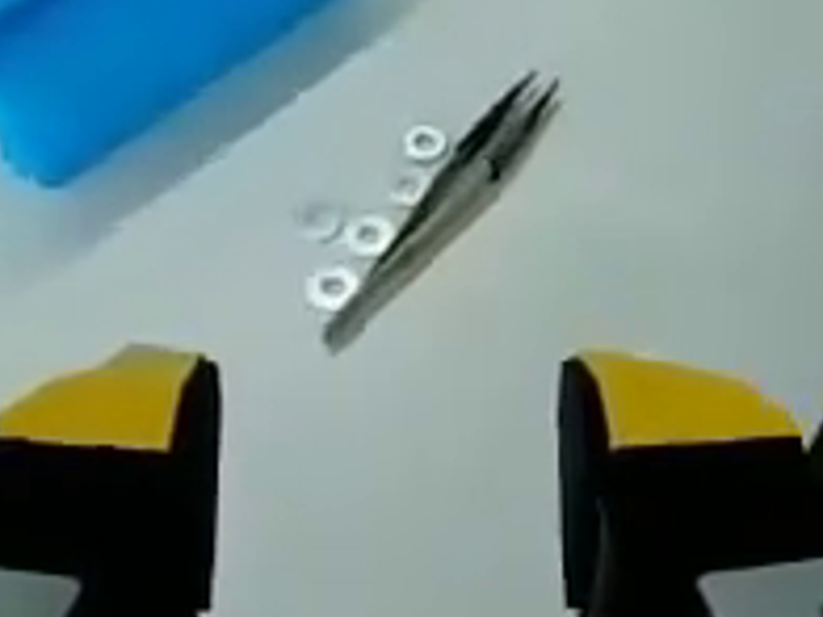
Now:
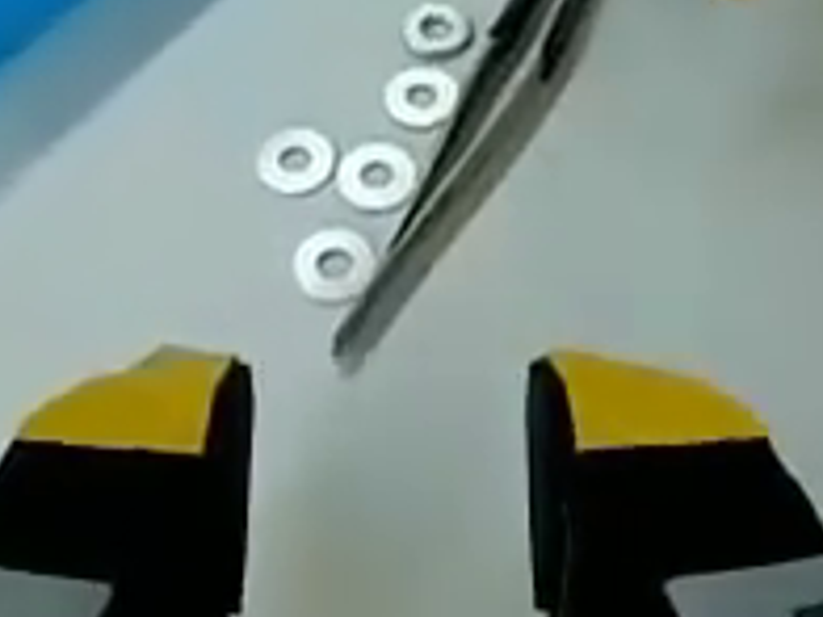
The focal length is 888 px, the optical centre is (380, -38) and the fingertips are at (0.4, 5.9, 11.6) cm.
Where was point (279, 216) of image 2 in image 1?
[300, 255]
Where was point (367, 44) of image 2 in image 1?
[378, 148]
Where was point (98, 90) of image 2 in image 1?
[186, 168]
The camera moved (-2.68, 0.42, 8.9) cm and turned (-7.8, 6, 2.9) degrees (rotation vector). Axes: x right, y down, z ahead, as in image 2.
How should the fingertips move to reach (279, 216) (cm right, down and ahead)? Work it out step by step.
Same point in image 1: (300, 255)
Lens distortion: too large to triangulate
Depth ≈ 16.8 cm
Right of the camera ≈ -2.0 cm
Down from the camera ≈ 5.0 cm
From the fingertips = (right, down, depth) − fingertips = (-2.0, 5.0, 16.8) − (0.4, 5.9, 11.6) = (-2.4, -0.9, 5.2) cm
Between the fingers? no
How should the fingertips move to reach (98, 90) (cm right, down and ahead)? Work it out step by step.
Same point in image 1: (186, 168)
Lens distortion: too large to triangulate
Depth ≈ 19.3 cm
Right of the camera ≈ -6.4 cm
Down from the camera ≈ 2.9 cm
From the fingertips = (right, down, depth) − fingertips = (-6.4, 2.9, 19.3) − (0.4, 5.9, 11.6) = (-6.8, -3.0, 7.7) cm
Between the fingers? no
